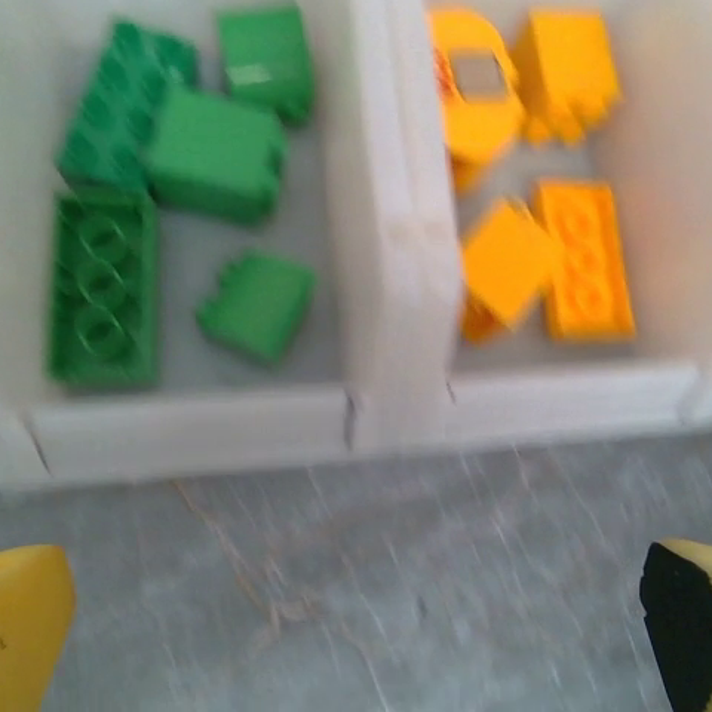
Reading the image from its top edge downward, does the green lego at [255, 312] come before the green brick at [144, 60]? no
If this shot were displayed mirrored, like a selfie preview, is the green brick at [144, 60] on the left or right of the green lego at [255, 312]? right
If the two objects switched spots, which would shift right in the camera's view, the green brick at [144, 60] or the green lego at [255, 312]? the green brick
